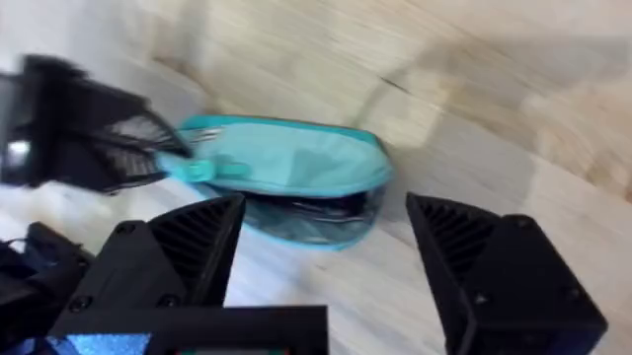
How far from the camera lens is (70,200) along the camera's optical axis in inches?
19.01

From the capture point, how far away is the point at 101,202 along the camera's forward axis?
46.9cm

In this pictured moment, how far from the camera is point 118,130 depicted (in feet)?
0.948

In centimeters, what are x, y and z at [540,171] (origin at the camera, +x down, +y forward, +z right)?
(-0.1, 32.3, 19.7)

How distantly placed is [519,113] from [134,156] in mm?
333

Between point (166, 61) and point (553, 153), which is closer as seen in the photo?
point (553, 153)

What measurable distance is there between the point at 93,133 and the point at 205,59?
0.485ft

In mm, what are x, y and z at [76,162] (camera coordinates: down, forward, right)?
(-8, 284, -192)

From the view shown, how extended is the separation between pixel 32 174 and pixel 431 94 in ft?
1.084

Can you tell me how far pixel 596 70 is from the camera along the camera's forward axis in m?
0.294

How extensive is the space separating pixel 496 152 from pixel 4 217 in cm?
65.3

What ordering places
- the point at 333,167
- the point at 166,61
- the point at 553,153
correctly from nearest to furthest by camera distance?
1. the point at 333,167
2. the point at 553,153
3. the point at 166,61

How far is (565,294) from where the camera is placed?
0.351 ft

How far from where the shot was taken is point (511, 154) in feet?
1.070

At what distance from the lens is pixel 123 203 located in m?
0.460

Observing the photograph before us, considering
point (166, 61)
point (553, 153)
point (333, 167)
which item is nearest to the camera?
point (333, 167)

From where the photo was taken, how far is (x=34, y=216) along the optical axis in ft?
1.664

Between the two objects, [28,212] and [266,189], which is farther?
[28,212]

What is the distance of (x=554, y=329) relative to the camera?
9.8 centimetres

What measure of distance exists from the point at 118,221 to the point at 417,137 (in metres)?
0.388

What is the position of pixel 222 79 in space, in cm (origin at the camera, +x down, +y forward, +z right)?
(-9.9, 38.5, -10.4)

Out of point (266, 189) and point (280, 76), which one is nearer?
point (266, 189)

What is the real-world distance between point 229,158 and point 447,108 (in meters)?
0.203
